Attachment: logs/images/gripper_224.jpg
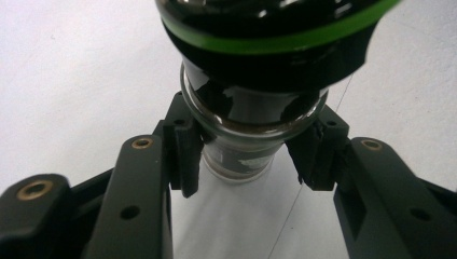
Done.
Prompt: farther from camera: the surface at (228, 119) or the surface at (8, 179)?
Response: the surface at (8, 179)

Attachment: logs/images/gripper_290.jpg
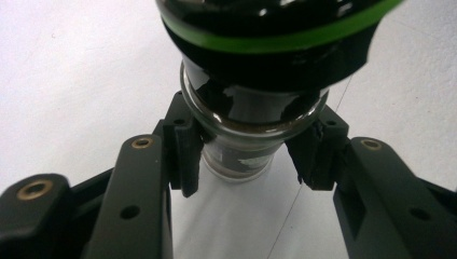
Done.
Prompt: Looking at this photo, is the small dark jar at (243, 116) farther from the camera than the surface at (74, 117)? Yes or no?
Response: no

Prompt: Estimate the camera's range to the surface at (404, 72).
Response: 16.3 cm

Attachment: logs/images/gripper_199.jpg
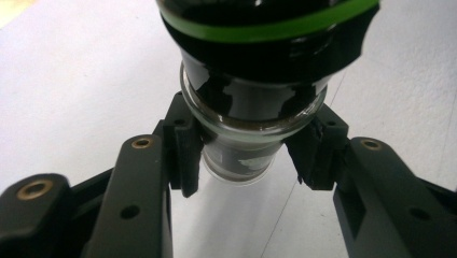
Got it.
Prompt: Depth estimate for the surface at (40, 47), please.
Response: 20.9 cm

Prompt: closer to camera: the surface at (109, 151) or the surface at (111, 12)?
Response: the surface at (109, 151)

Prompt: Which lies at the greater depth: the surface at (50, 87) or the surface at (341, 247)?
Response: the surface at (50, 87)

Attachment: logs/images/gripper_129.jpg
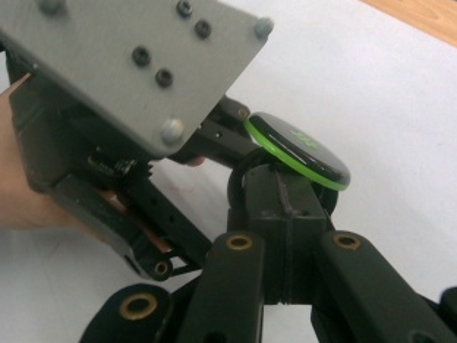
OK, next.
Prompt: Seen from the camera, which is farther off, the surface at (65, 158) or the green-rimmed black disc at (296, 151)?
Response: the green-rimmed black disc at (296, 151)

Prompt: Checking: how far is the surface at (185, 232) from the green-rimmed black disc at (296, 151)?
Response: 5.0 cm

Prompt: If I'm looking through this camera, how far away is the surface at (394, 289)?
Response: 6.7 cm

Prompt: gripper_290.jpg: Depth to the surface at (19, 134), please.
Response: 13.8 cm

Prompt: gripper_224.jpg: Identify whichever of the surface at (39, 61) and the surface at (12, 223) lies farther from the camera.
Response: the surface at (39, 61)

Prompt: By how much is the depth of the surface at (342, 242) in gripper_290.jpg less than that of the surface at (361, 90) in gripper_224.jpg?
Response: 3.4 cm

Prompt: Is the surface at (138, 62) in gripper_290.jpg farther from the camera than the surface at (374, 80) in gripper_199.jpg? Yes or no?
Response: no

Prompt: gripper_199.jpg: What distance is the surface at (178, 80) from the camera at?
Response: 20.2 cm

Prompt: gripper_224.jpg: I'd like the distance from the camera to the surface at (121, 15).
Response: 17.3 cm

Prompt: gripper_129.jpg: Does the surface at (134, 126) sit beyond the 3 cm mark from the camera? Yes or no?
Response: yes

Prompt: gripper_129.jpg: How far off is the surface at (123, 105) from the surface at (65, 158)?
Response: 3.9 cm

